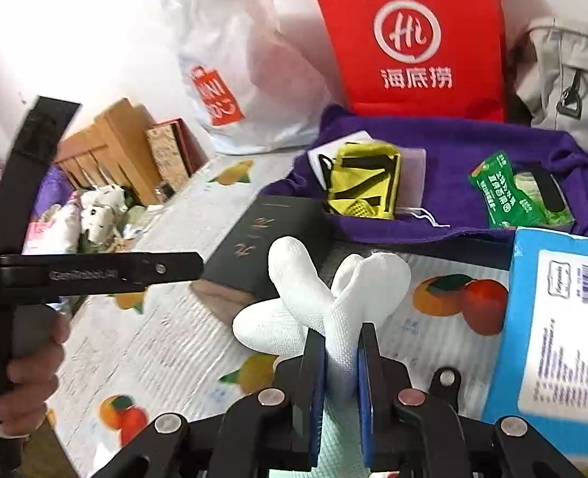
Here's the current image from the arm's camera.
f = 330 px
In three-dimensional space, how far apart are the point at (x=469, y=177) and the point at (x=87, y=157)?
About 137.8cm
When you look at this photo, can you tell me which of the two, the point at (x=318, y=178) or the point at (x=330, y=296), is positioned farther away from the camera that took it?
The point at (x=318, y=178)
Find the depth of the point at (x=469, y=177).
About 33.4cm
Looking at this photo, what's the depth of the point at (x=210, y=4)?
About 35.1cm
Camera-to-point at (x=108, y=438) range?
About 25.9cm
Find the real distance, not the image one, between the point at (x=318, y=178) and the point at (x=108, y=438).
About 38.3cm
